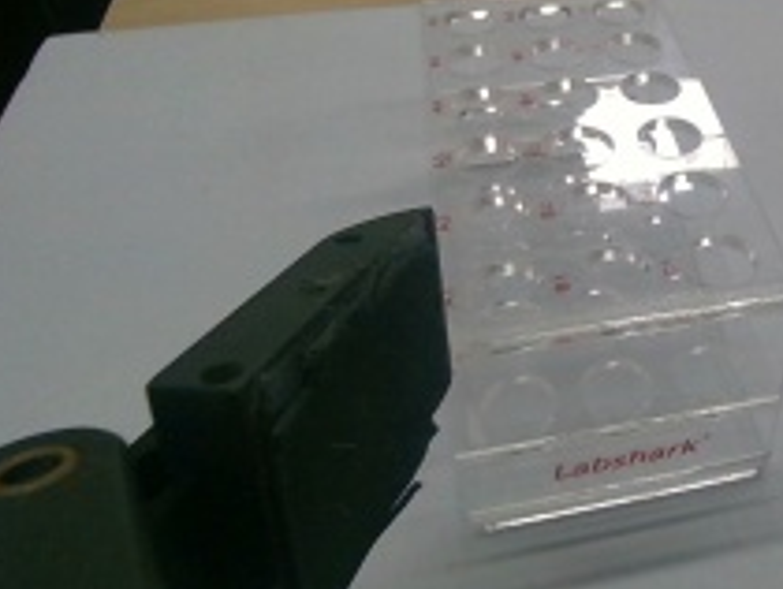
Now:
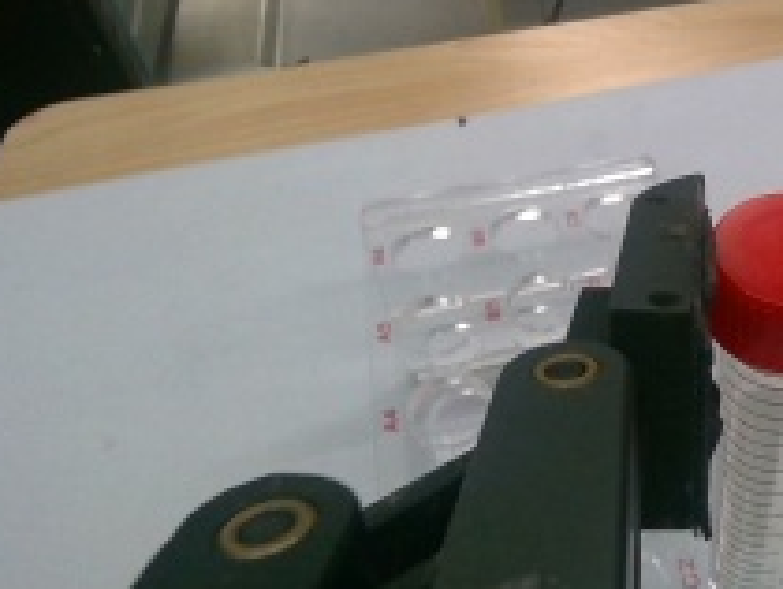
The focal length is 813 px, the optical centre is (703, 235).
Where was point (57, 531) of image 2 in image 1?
[166, 239]
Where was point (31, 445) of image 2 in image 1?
[144, 187]
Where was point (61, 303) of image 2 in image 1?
[166, 100]
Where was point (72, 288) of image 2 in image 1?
[175, 91]
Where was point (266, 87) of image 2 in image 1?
out of view
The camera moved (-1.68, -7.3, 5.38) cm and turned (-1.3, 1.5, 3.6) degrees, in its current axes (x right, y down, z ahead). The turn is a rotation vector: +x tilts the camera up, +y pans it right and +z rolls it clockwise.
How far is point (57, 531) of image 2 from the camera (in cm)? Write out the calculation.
Match in image 1: (166, 239)
Lens distortion: too large to triangulate
Depth by eye: about 21.7 cm
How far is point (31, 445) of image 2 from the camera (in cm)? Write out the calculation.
Match in image 1: (144, 187)
Lens distortion: too large to triangulate
Depth by eye: about 23.5 cm
